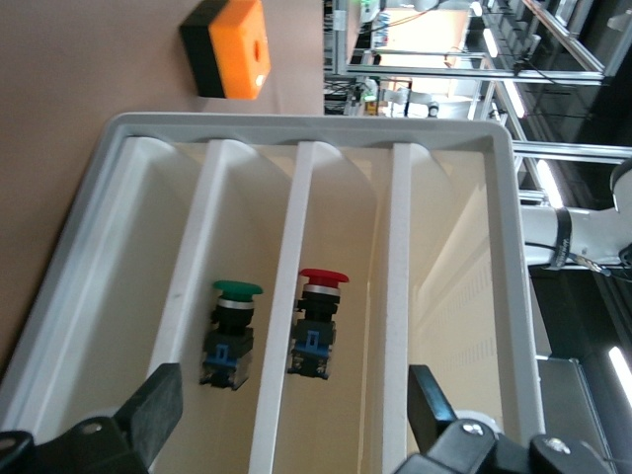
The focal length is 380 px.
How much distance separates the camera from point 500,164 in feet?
0.814

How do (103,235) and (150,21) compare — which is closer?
(103,235)

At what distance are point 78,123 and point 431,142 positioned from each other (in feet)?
0.795

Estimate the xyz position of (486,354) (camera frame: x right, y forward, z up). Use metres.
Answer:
(0.116, 0.263, -0.078)

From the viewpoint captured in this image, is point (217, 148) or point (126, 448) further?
point (217, 148)

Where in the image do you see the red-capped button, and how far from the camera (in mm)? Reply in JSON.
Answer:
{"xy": [318, 320], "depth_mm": 284}

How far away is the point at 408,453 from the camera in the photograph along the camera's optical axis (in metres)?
0.216

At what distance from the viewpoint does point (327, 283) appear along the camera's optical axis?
0.951 feet

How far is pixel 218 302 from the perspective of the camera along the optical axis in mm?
288

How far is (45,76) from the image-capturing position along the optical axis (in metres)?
0.229

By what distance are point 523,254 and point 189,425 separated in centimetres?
24.1

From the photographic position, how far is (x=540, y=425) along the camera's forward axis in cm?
18.5

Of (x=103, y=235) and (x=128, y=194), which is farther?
(x=128, y=194)

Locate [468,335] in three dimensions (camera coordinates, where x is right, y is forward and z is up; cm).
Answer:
(12.0, 30.6, -7.6)

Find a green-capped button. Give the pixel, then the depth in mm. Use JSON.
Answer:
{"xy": [232, 331], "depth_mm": 288}

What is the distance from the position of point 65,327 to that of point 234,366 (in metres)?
0.111

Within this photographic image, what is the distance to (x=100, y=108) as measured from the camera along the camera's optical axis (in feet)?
0.905

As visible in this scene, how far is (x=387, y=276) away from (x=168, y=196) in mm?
210

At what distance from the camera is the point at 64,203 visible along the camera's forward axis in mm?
253

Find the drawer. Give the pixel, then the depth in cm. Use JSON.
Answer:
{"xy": [341, 218], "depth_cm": 36.6}
